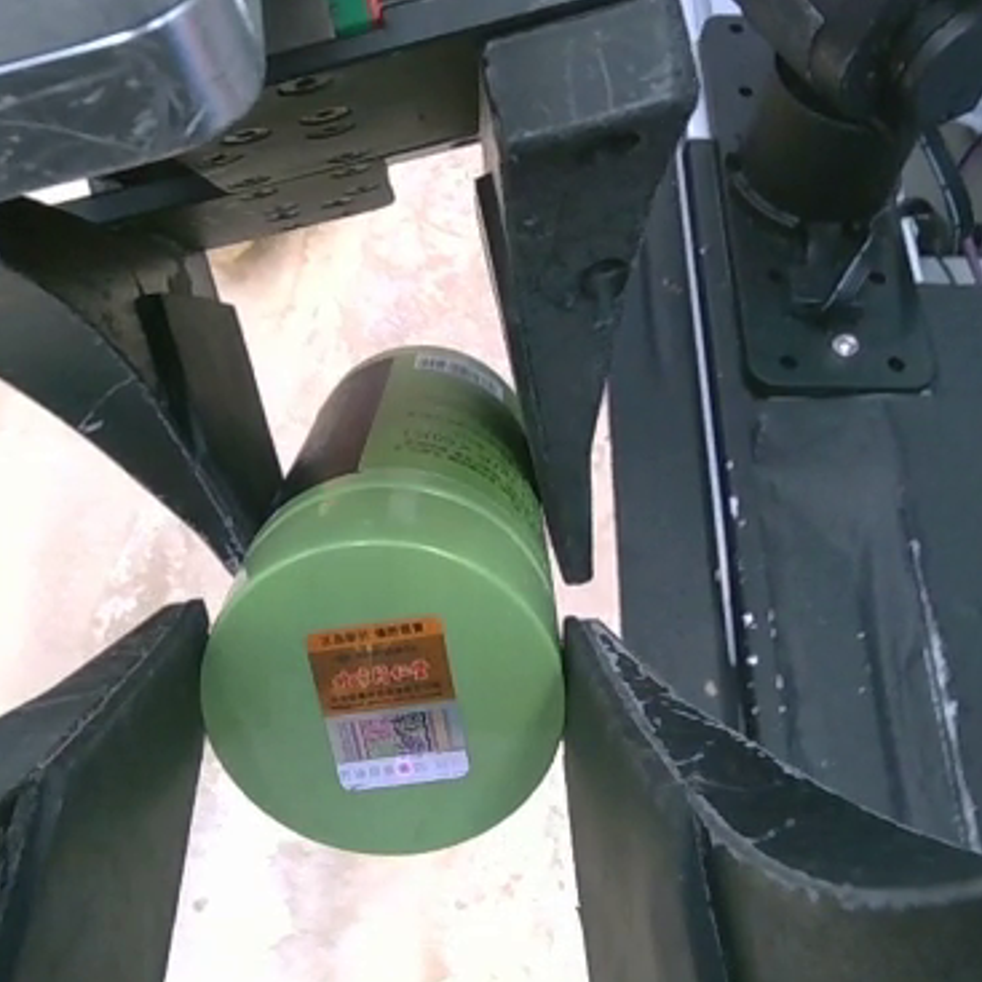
Input: distance from fingertips to the green bottle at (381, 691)? Round it. Reply in plain English.
Output: Measured from the fingertips, the green bottle is 1 centimeter away.
